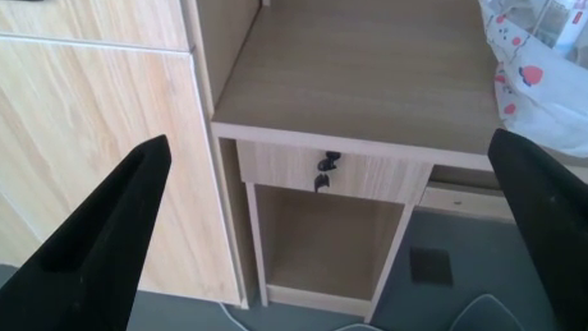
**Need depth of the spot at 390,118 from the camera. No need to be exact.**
~22 in.

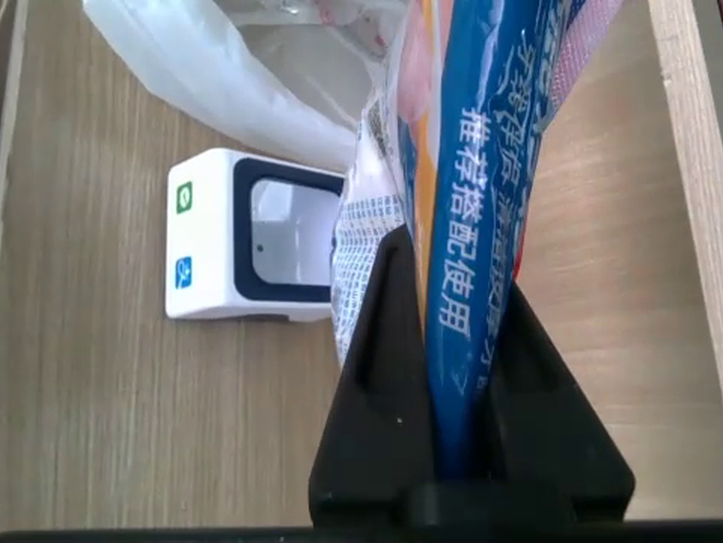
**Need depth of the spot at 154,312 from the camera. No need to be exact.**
~12 in.

